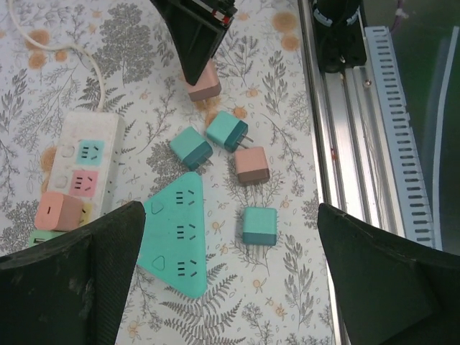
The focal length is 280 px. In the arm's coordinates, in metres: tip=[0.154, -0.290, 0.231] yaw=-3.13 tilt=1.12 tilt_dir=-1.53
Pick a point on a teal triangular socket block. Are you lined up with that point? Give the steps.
Teal triangular socket block: pixel (173, 247)
Spot straight below the gripper: (241, 229)
Error right in the image: about -0.079 m
Error up in the image: about -0.022 m
Image right, in the arm's axes = (cos(yaw), sin(yaw)) = (cos(-3.13), sin(-3.13)) = (-1.000, -0.012)
Image up, in the arm's axes = (-sin(yaw), cos(yaw)) = (0.012, -1.000)
Move = error right * image right + error up * image up = -0.079 * (-1.000, -0.012) + (-0.022) * (0.012, -1.000) = (0.079, 0.023) m
Goal = tip + move = (0.154, -0.290) + (0.079, 0.023) = (0.233, -0.267) m
Distance to move = sqrt(0.079^2 + 0.023^2) = 0.082 m
Lined up (within 0.02 m)? 0.082 >= 0.02, so no
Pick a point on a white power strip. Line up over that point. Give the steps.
White power strip: pixel (83, 172)
Spot straight below the gripper: (241, 229)
Error right in the image: about -0.205 m
Error up in the image: about 0.073 m
Image right, in the arm's axes = (cos(yaw), sin(yaw)) = (cos(-3.13), sin(-3.13)) = (-1.000, -0.012)
Image up, in the arm's axes = (-sin(yaw), cos(yaw)) = (0.012, -1.000)
Move = error right * image right + error up * image up = -0.205 * (-1.000, -0.012) + 0.073 * (0.012, -1.000) = (0.206, -0.071) m
Goal = tip + move = (0.154, -0.290) + (0.206, -0.071) = (0.360, -0.361) m
Distance to move = sqrt(0.206^2 + (-0.071)^2) = 0.218 m
Lined up before moving (within 0.02 m)? 0.218 >= 0.02, so no
